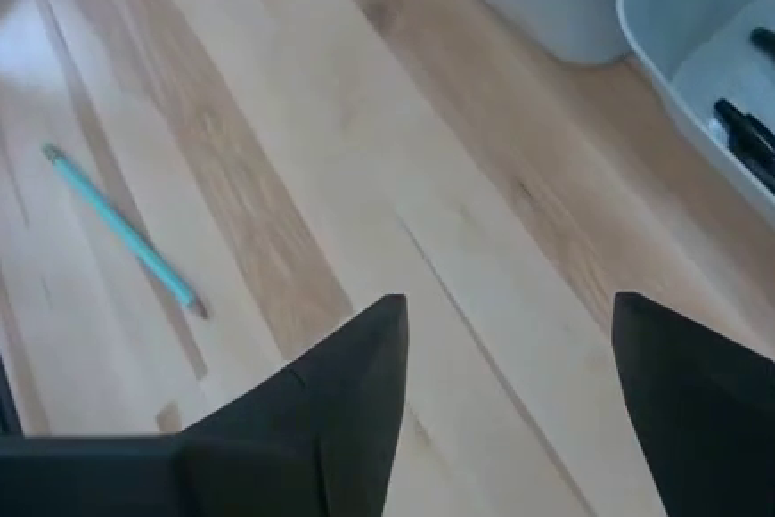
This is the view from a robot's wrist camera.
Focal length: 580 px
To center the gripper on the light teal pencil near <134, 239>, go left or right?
From what I can see, left.
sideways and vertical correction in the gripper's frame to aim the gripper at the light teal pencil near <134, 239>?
It's 19.4 cm to the left and 7.4 cm down in the gripper's frame.
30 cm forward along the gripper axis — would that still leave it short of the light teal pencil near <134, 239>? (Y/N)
N
